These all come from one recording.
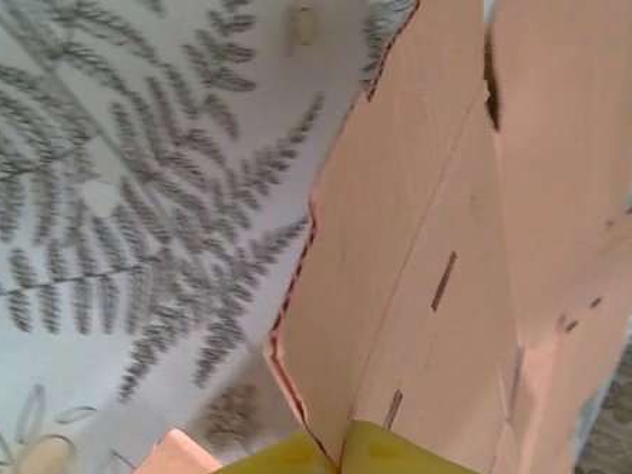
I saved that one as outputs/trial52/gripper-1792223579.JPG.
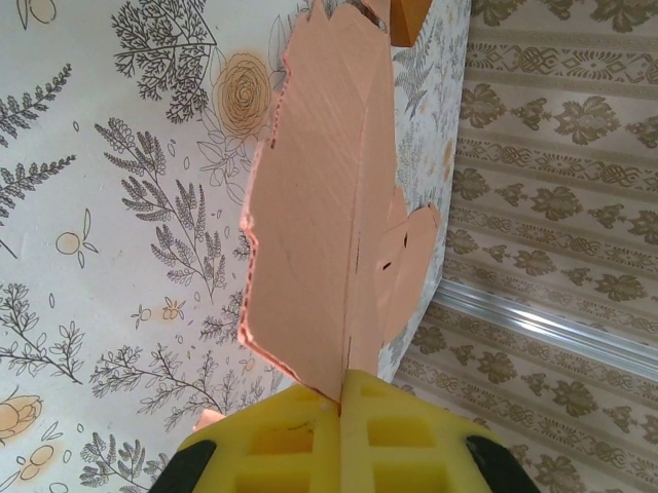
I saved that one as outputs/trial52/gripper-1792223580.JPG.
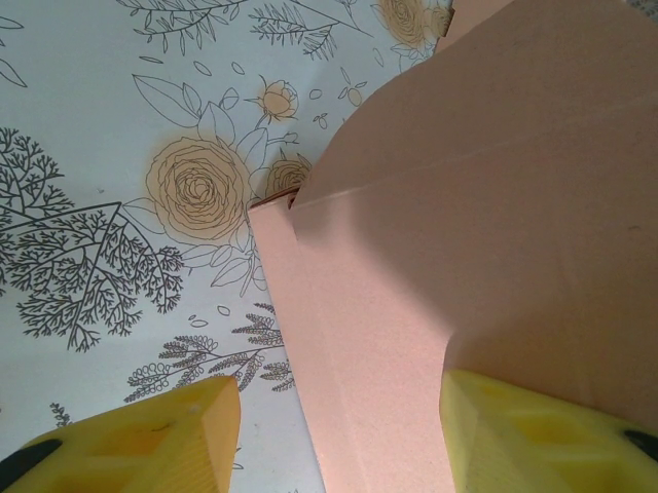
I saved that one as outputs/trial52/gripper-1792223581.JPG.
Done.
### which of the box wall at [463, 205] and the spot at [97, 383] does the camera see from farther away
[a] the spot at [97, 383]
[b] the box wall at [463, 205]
a

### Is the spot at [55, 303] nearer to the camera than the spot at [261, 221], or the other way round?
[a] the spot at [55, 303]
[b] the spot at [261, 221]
a

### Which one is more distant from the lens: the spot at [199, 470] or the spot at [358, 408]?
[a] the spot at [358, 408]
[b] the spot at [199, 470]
a

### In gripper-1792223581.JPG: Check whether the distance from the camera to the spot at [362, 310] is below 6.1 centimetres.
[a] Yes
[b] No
b

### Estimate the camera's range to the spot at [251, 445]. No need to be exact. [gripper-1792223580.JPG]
7 centimetres

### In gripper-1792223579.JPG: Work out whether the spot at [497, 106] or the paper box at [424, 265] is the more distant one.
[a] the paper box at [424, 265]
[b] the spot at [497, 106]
b

